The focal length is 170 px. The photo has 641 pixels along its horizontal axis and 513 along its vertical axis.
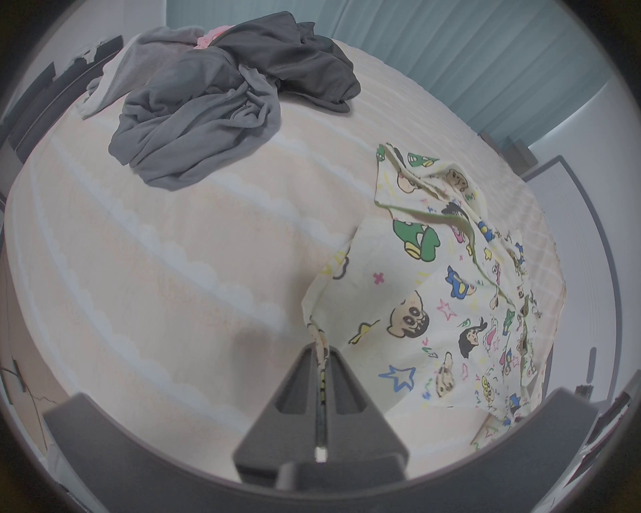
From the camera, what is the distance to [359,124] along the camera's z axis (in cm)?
22.0

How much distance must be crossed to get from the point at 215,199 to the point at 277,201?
0.052m

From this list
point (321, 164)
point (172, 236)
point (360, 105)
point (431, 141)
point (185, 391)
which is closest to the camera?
point (185, 391)

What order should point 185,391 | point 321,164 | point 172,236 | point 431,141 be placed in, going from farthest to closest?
point 431,141 → point 321,164 → point 172,236 → point 185,391

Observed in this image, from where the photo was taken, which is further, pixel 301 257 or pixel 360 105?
pixel 360 105

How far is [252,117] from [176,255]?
0.489ft

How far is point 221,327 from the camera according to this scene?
3.93 inches

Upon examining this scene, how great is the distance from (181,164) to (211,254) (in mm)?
83

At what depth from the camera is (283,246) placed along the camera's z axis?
0.130m

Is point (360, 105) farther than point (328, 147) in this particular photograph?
Yes

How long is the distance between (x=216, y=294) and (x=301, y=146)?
0.166m

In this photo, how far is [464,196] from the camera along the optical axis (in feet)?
0.680

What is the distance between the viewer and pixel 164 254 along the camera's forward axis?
10.1 cm

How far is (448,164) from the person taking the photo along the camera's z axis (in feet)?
0.603

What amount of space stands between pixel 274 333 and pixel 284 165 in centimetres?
14.6

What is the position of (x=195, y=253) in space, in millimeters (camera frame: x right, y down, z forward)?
(-90, -2, 109)

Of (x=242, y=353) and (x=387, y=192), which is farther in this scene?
(x=387, y=192)

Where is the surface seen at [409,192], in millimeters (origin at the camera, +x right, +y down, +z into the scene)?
(106, -76, 184)

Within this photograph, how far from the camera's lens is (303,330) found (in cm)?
11.4

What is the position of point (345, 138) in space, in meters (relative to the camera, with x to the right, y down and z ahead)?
(0.034, -0.153, 0.195)

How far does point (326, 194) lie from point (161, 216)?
5.65 inches

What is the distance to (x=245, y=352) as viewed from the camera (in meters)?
0.100

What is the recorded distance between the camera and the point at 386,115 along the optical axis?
0.267 m
